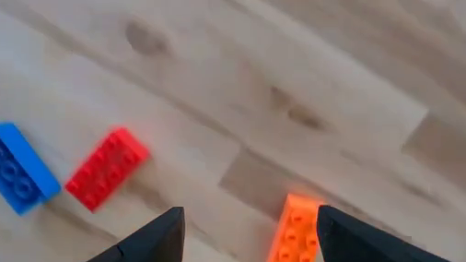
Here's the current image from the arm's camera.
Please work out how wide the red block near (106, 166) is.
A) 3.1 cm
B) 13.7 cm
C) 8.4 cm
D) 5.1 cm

A

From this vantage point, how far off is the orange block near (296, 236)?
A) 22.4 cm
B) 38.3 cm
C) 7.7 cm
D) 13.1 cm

A

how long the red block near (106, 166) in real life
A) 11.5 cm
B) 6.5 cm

B

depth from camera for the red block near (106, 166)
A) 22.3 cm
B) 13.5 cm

A

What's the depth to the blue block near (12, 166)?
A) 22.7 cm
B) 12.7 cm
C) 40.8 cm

A

